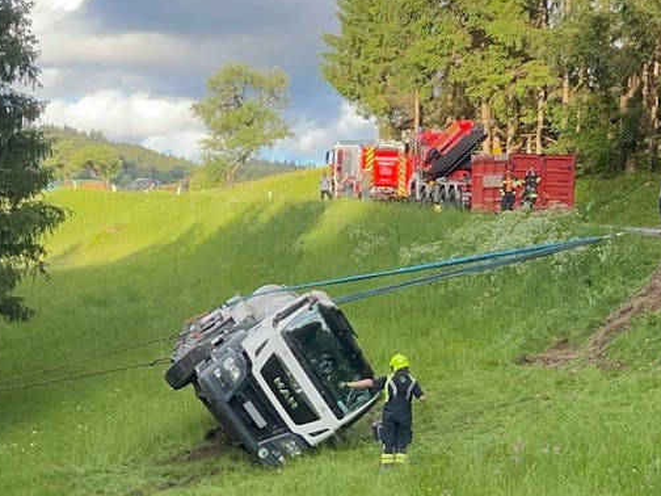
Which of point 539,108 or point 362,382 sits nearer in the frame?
point 362,382

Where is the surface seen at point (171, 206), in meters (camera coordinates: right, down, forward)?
(-7.64, -1.97, 62.65)

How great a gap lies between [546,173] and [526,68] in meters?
11.2

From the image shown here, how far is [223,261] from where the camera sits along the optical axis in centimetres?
4341

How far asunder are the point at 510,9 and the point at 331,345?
28.6 metres

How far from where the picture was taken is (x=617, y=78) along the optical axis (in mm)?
36608

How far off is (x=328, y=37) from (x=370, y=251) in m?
30.0

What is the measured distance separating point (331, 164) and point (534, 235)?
26124 millimetres

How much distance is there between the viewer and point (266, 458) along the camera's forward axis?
1819cm

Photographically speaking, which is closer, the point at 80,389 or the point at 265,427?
the point at 265,427

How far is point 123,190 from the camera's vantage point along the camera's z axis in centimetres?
7352

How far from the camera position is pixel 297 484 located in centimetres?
1587

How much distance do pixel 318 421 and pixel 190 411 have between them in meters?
4.85

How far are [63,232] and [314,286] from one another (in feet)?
147

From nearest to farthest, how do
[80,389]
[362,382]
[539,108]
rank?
[362,382] < [80,389] < [539,108]

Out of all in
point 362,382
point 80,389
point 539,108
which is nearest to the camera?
point 362,382

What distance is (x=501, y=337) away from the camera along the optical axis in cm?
2332

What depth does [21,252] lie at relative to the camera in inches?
1038

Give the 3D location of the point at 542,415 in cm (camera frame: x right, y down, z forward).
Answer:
(293, 230, 1704)

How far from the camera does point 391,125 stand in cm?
6402

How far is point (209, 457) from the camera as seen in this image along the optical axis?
1979 cm

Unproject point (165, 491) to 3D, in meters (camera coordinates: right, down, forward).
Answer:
(-2.31, 3.47, 18.03)
